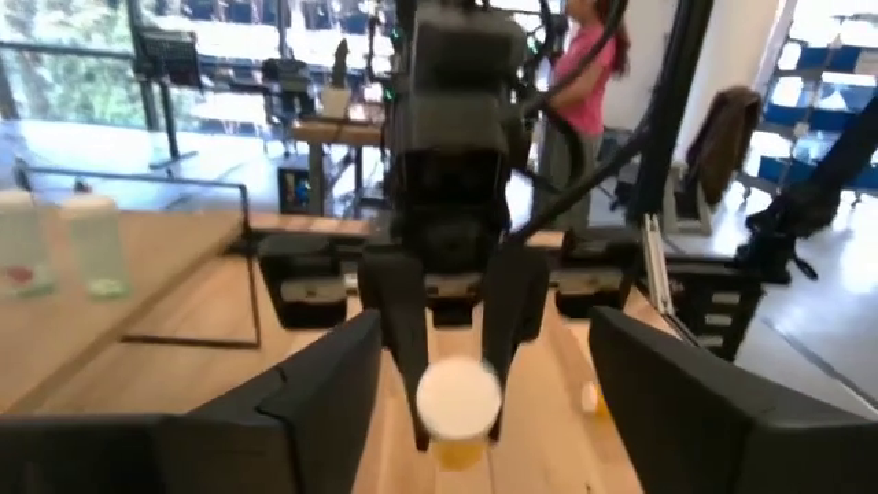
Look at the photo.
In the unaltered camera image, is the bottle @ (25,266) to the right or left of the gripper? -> left
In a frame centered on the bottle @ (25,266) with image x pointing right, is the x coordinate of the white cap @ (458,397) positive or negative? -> positive
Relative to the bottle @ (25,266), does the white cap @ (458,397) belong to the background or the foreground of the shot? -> the foreground
